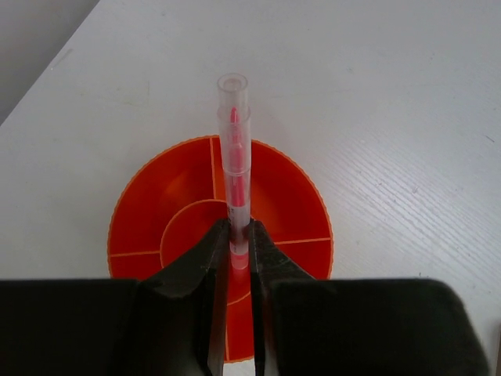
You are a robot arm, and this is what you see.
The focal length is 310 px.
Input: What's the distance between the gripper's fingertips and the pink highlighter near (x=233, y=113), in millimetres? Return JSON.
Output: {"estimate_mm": 71}
